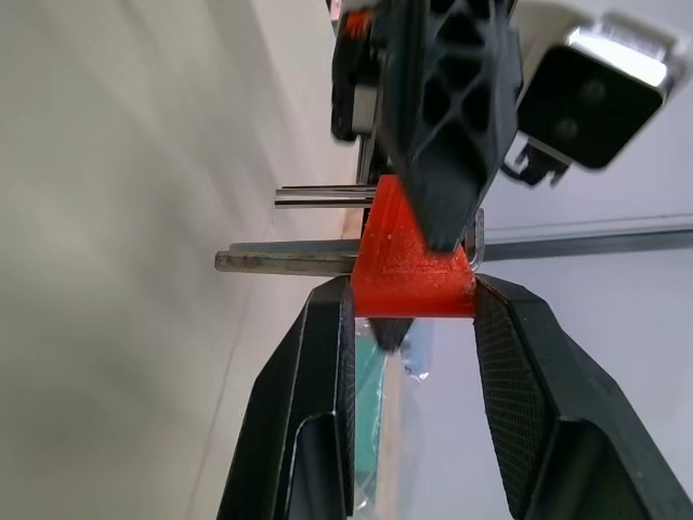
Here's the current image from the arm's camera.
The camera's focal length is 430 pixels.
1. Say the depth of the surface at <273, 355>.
7.0 centimetres
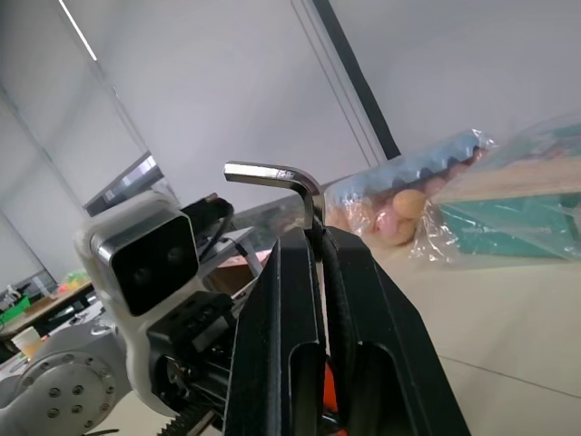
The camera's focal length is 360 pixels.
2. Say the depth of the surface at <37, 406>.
20.1 centimetres
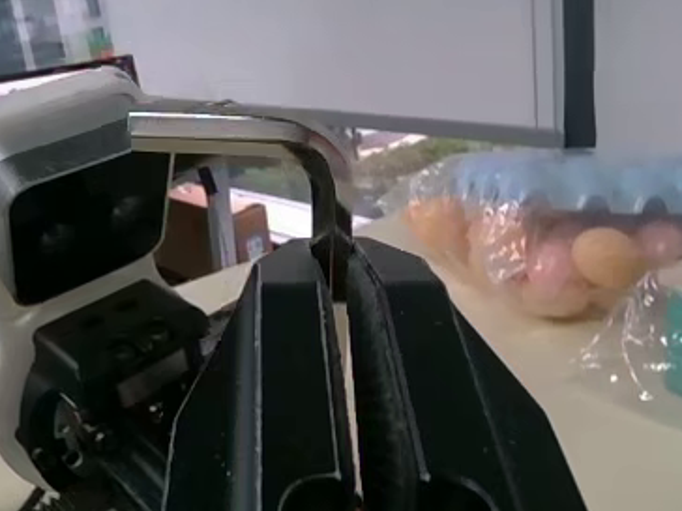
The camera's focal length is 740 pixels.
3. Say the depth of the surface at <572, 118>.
101.2 centimetres
